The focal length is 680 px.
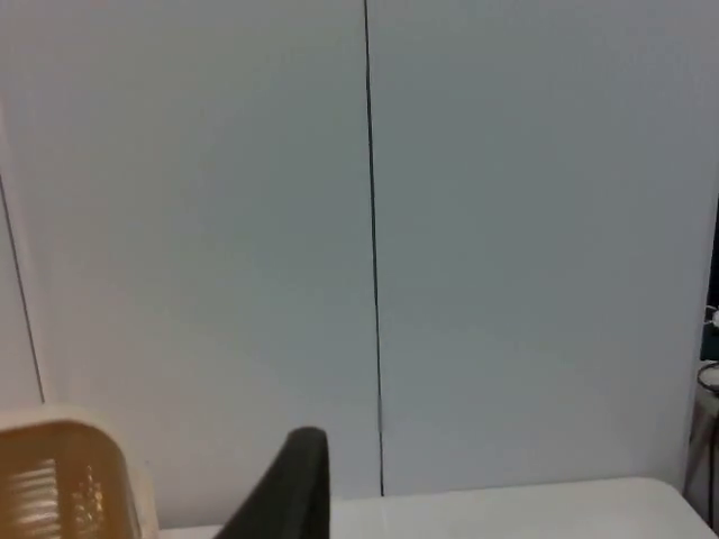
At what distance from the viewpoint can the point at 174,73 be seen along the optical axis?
0.705 m

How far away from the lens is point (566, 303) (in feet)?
2.698

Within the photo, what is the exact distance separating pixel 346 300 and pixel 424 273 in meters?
0.096

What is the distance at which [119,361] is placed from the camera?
803mm

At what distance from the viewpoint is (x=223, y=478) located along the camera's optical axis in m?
0.865

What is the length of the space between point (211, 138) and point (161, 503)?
18.18 inches

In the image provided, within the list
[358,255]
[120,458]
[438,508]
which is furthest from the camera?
[438,508]

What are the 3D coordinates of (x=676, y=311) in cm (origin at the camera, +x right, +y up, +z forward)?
(38.6, -2.7, 83.7)

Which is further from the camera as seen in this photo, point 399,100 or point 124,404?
point 124,404

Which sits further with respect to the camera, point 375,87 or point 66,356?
point 66,356

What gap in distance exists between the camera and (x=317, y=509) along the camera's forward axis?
94mm

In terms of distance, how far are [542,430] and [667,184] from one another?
33.5 centimetres

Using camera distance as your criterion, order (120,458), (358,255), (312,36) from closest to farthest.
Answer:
(120,458) < (312,36) < (358,255)

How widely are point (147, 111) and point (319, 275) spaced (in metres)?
0.253

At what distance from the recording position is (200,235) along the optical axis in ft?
2.498

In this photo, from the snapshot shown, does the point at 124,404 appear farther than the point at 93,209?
Yes

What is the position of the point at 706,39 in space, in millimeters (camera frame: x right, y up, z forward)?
(371, 266, 736)

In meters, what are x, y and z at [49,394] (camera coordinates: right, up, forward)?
(-0.361, -0.124, 0.809)

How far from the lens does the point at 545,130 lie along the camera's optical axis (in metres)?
0.754

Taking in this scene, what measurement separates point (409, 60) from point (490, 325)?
0.320 metres

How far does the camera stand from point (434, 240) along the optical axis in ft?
2.573

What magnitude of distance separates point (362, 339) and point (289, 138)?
250mm

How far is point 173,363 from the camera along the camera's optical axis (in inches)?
31.85
